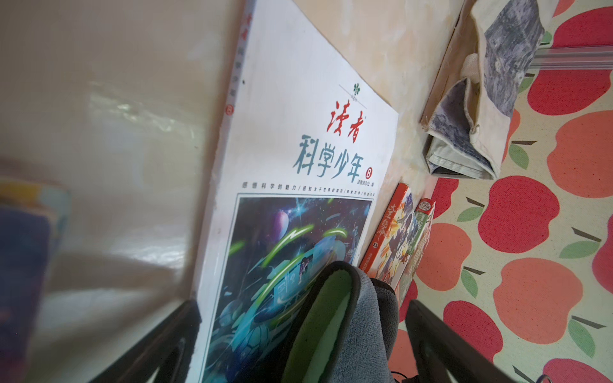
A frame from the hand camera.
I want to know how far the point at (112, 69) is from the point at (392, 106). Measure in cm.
22.3 cm
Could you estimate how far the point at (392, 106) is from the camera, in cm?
22.2 cm
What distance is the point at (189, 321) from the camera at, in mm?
86 mm
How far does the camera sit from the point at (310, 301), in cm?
18.5 cm
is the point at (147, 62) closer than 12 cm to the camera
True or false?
true
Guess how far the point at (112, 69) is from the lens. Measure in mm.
63 mm
